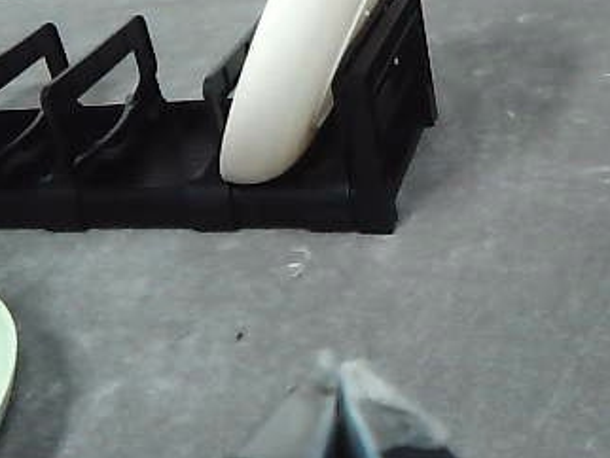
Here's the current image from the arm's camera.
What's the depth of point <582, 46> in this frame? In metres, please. 0.515
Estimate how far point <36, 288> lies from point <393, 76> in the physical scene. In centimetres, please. 19.9
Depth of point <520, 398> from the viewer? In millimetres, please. 290
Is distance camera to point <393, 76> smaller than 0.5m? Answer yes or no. yes
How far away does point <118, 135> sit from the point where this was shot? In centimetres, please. 50.2
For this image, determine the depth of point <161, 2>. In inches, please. 30.3
